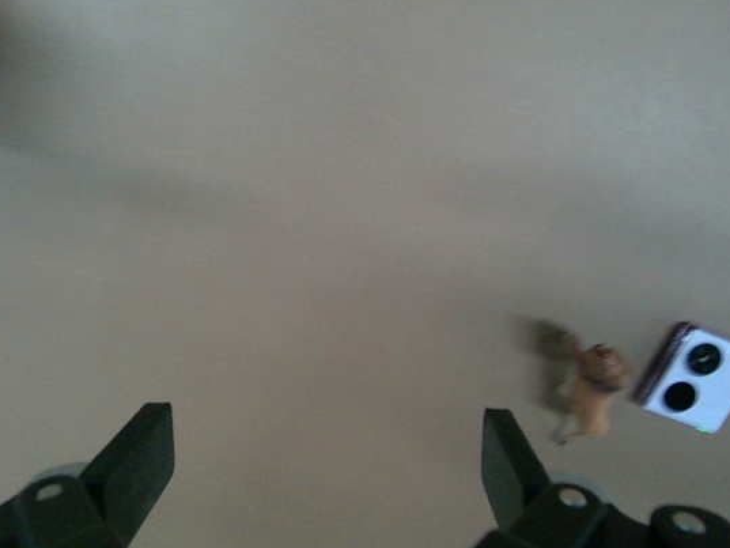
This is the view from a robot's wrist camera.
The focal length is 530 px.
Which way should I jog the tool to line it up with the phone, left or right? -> right
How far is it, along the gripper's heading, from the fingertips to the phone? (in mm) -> 276
